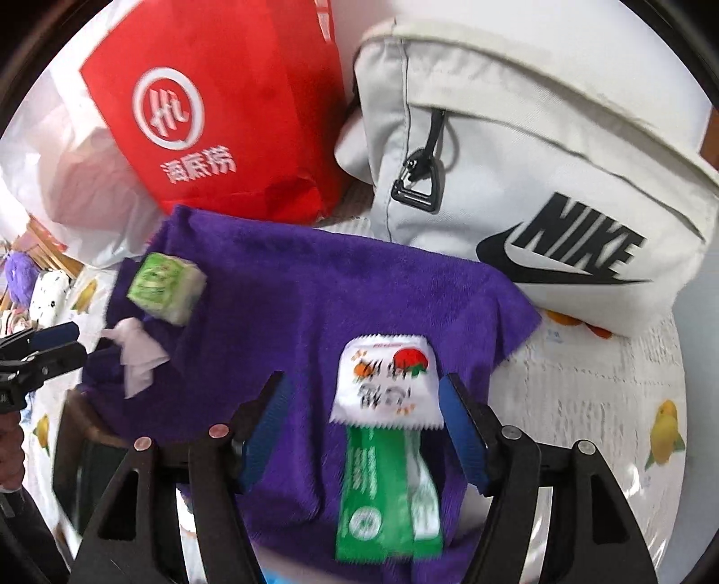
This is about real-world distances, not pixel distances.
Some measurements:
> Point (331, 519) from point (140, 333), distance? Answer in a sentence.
They're about 22.1 cm apart.
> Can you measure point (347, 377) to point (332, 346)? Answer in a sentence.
My estimate is 2.9 cm.
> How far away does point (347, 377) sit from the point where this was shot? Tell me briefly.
Roughly 16.9 cm from the viewpoint.
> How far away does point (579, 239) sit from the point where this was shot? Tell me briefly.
Depth: 12.6 cm.
